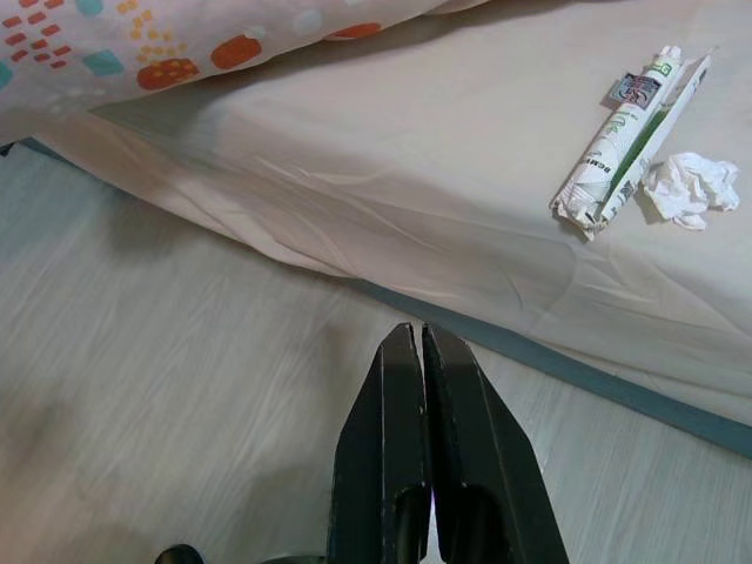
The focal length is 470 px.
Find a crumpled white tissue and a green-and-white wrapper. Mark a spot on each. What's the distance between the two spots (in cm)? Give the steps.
Crumpled white tissue: at (690, 186), depth ≈ 26.4 cm
Green-and-white wrapper: at (630, 134), depth ≈ 27.8 cm
Offset across the image ≈ 4.2 cm
Depth offset = 27.8 - 26.4 = 1.4 cm
Total distance = sqrt(offset across the image^2 + depth offset^2) = sqrt(4.2^2 + 1.4^2) = 4.4 cm
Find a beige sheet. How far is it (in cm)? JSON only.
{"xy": [388, 131], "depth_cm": 30.9}
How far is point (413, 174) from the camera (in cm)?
30.8
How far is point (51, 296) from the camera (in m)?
0.78
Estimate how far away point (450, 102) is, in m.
0.31
